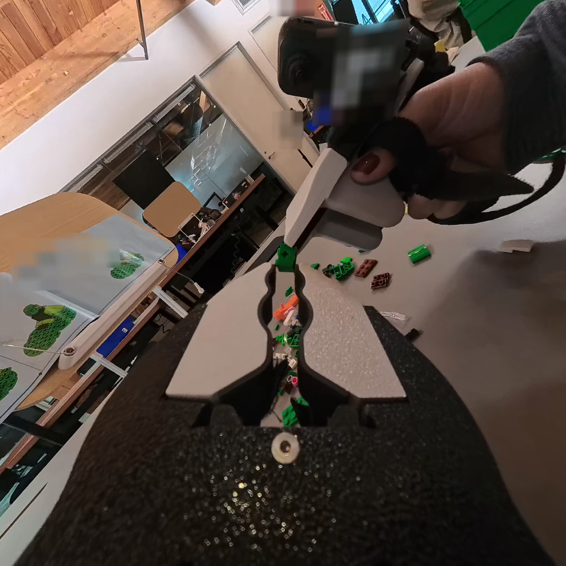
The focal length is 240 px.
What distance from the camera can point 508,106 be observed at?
13.0 cm

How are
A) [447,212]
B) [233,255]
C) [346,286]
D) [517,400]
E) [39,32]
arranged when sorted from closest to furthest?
[517,400] → [447,212] → [346,286] → [233,255] → [39,32]

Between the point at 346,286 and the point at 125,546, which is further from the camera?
the point at 346,286

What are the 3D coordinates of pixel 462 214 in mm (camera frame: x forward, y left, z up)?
(164, -124, 47)

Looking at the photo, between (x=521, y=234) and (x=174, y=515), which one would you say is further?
(x=521, y=234)

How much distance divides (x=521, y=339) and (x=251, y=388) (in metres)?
0.148

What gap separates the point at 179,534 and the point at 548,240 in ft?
0.742

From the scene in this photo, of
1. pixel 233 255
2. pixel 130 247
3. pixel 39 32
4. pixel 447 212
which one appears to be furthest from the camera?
pixel 39 32

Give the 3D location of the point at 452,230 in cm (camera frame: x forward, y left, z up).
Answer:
(21.4, -15.3, 4.7)

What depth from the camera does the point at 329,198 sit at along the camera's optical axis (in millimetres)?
134

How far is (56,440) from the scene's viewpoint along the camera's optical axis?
1390 mm

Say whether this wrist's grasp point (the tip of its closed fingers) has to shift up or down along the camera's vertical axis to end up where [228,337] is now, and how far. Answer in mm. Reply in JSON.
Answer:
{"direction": "down", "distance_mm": 28}

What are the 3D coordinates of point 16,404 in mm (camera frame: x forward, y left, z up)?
(260, 292, -134)

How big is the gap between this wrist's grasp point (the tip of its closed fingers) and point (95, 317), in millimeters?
331

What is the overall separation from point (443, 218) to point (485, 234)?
46 millimetres

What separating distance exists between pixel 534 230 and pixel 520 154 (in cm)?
5.4

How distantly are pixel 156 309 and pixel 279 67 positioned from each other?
1721 mm

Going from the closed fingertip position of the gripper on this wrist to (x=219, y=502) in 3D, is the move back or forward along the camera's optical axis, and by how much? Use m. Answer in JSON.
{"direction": "back", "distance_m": 0.102}

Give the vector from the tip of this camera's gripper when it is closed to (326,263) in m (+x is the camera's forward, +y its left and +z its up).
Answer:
(0.202, -0.064, 0.020)

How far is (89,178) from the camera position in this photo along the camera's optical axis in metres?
3.220

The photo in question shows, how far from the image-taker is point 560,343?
11.5cm

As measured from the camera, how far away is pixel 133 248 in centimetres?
43.6

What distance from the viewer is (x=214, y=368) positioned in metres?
0.070

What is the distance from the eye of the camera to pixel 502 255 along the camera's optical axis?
0.166 meters

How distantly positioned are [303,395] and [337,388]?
1.7cm

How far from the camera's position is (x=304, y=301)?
98 millimetres

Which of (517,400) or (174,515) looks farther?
(517,400)
